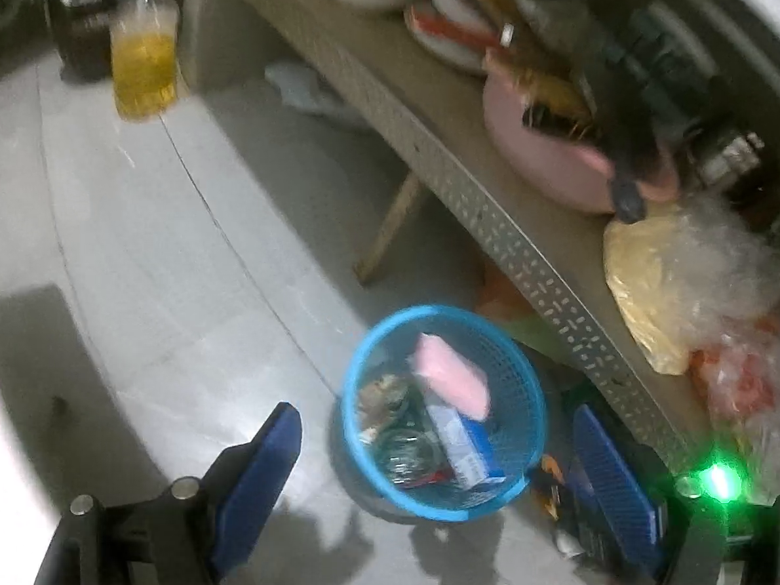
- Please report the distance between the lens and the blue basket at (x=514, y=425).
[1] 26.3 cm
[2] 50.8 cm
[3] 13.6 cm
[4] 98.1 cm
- 2
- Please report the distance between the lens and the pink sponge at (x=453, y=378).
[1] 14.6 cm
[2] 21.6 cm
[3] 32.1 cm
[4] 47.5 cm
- 4
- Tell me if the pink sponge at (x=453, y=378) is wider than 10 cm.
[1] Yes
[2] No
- 2
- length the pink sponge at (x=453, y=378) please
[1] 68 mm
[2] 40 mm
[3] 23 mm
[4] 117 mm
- 4
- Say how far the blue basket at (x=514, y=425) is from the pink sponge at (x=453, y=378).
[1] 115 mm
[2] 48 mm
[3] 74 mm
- 1
